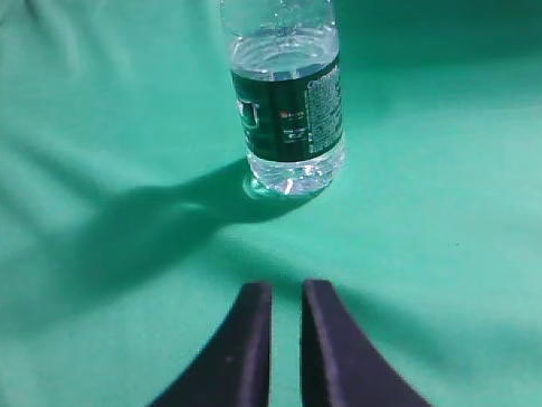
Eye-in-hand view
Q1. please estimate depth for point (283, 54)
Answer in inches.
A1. 10

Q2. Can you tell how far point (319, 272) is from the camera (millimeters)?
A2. 278

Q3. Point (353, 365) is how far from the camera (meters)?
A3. 0.08

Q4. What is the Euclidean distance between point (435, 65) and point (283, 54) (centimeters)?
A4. 20

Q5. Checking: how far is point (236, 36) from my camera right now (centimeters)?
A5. 27

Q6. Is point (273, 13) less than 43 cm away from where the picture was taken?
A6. Yes

